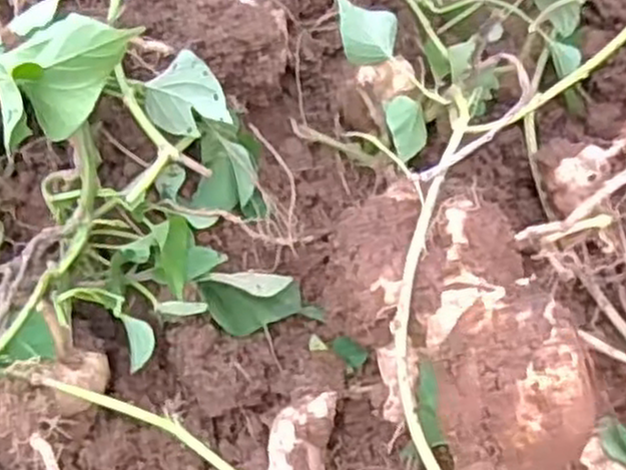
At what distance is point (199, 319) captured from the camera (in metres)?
0.463

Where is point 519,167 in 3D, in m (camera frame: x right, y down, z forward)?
(0.143, -0.047, 0.578)

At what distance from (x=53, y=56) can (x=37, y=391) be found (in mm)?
174

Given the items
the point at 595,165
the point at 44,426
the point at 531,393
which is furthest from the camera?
the point at 595,165

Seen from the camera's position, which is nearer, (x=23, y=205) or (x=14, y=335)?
(x=14, y=335)

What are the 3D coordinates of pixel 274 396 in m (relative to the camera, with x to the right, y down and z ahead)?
(-0.024, 0.099, 0.495)

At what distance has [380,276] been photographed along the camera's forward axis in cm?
44.6

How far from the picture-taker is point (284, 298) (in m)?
0.492

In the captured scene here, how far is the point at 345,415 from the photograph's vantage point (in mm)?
484

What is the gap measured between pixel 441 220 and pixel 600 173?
0.406 feet

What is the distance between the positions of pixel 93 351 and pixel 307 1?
0.291 m

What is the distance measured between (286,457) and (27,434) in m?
0.139

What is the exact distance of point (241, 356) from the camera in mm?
469

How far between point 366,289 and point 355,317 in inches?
0.87

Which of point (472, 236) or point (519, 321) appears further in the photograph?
point (472, 236)

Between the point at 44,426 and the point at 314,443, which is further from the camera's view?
the point at 314,443

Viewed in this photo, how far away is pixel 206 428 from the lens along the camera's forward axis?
0.482m

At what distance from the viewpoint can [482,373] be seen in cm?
26.3

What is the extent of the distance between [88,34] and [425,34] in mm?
255

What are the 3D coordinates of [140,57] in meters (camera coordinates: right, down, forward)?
(-0.103, -0.106, 0.473)

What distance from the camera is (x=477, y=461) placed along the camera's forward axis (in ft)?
0.860

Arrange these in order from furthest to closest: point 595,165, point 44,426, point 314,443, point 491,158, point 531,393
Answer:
point 491,158, point 595,165, point 314,443, point 44,426, point 531,393

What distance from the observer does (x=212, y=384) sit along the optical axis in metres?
0.457
